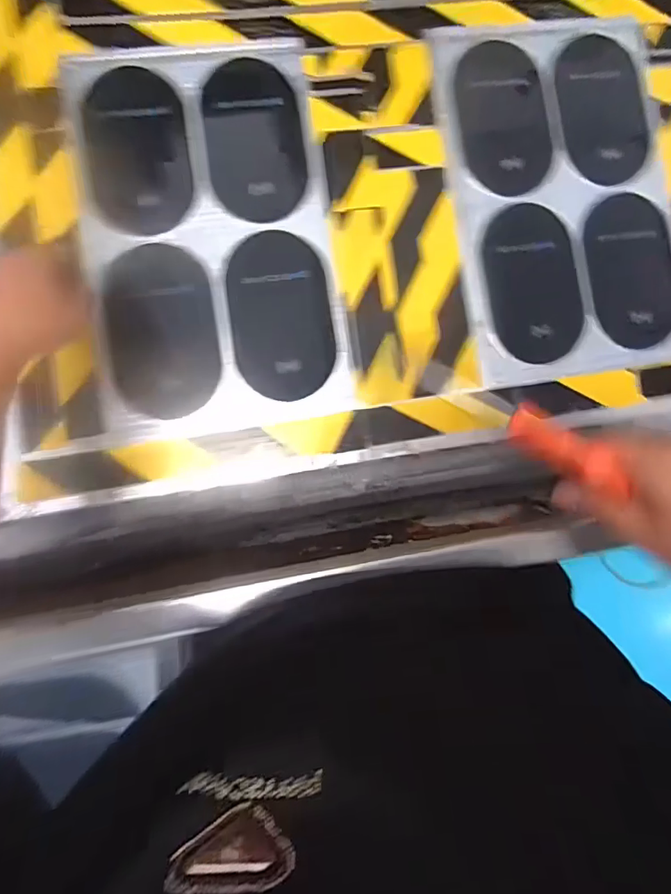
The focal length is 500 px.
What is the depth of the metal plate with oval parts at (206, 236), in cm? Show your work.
Opposite edges: (183, 49), (232, 430)
Actual size ≈ 39.0 cm
Size in pixels = √((232 - 183)² + (430 - 49)²) = 384 px
Depth = focal length · actual size / size in pixels = 500 · 39.0 / 384 = 50.8 cm
